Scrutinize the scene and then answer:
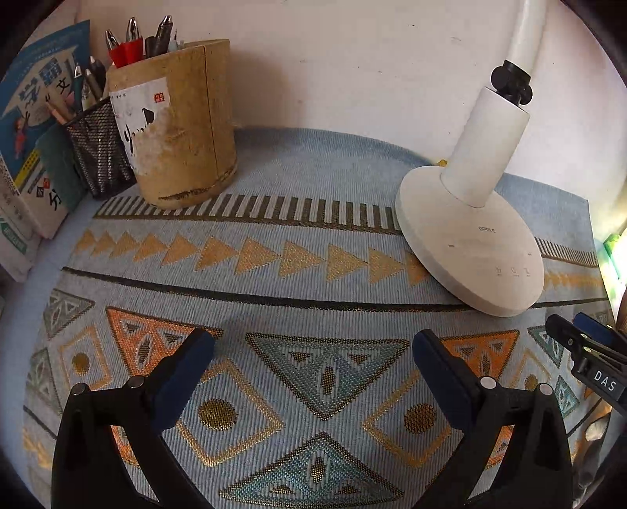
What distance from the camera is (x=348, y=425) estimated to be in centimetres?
9.2

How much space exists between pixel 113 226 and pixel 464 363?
0.810ft

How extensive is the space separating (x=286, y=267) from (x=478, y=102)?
188 mm

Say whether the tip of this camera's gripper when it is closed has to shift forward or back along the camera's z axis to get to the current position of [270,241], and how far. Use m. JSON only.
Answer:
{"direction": "forward", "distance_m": 0.020}

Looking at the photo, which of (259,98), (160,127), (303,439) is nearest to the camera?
(303,439)

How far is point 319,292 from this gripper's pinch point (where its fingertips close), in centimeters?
1.8

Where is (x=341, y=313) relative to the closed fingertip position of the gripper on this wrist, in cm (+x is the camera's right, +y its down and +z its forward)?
(1.7, -0.7, -0.5)

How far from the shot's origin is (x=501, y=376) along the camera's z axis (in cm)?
10.3

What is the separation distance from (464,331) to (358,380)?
0.246 feet

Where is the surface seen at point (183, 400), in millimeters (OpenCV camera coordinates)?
(-49, 53, 71)

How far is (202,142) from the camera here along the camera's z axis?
0.135 m

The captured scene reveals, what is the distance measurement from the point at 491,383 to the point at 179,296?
0.155m

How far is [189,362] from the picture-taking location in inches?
3.23

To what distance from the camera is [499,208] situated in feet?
0.572

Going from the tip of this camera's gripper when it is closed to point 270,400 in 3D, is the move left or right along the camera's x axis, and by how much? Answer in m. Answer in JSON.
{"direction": "left", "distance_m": 0.018}

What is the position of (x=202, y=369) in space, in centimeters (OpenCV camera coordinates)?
(-4.9, 4.9, 9.3)

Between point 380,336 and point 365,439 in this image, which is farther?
point 380,336

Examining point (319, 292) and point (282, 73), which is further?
point (282, 73)

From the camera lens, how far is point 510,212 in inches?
6.84

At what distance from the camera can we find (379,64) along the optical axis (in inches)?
5.91

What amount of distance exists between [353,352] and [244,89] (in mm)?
232

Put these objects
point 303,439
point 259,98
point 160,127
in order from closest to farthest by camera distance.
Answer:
1. point 303,439
2. point 160,127
3. point 259,98

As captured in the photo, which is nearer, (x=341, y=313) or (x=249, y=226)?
(x=341, y=313)

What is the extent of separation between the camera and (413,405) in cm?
9.7

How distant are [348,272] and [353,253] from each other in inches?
0.59

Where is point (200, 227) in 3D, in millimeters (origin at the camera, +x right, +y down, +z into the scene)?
(-77, -23, 154)

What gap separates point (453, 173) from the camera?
0.545ft
